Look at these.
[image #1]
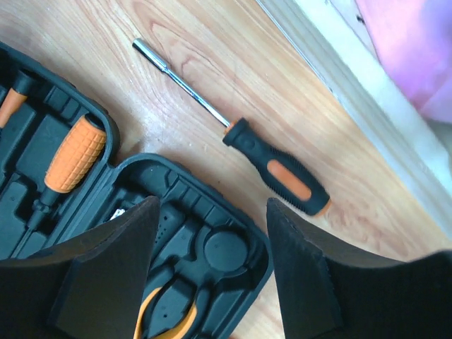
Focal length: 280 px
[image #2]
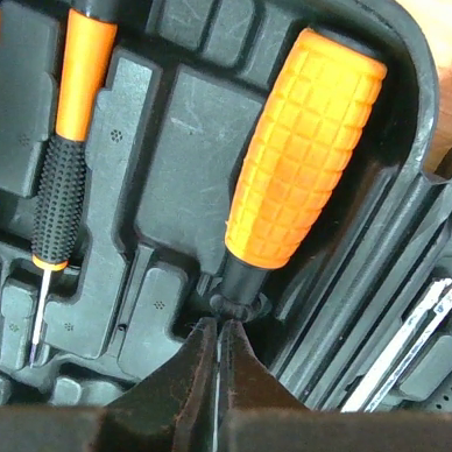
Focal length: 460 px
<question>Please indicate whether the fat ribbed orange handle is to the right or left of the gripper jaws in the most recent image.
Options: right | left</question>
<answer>right</answer>
